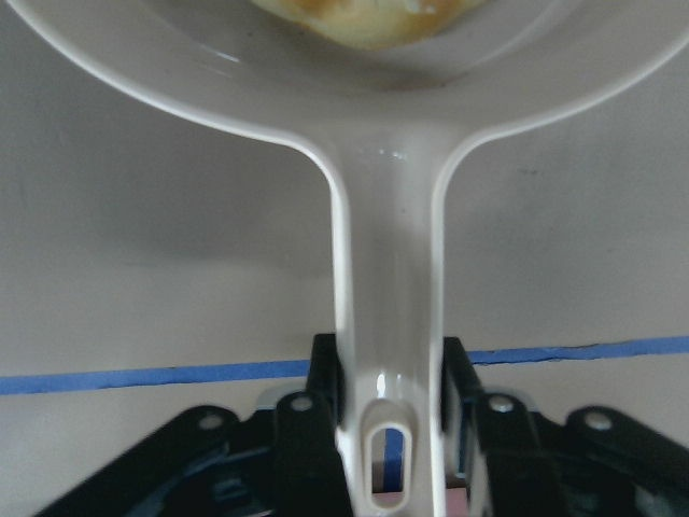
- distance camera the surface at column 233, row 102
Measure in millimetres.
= 140
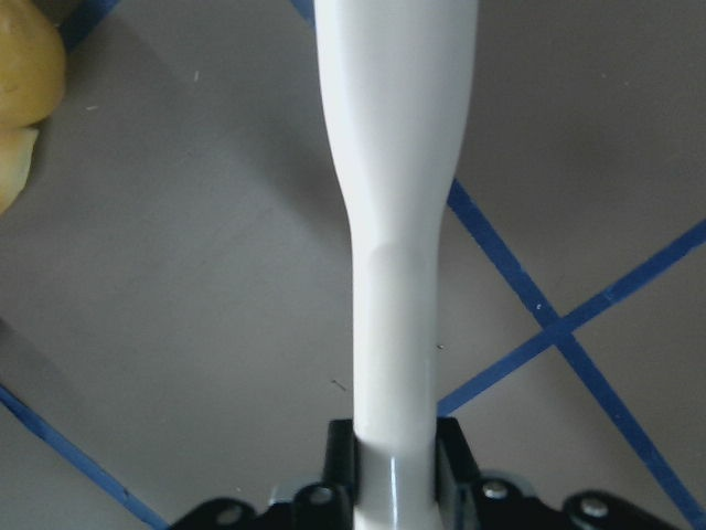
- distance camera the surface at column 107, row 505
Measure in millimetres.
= 282
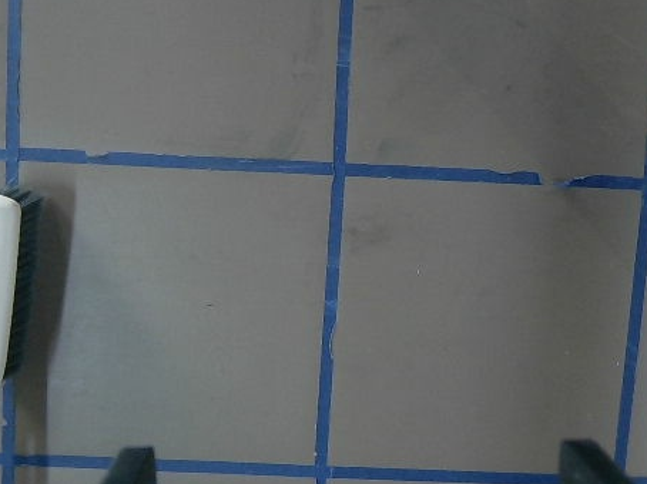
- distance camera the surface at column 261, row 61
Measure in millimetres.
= 482
